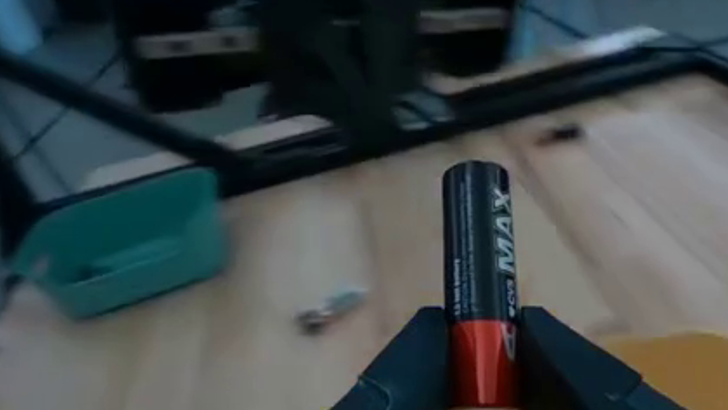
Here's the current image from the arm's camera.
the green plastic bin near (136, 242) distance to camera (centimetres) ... 51.7
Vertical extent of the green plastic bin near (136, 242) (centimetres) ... 5.3
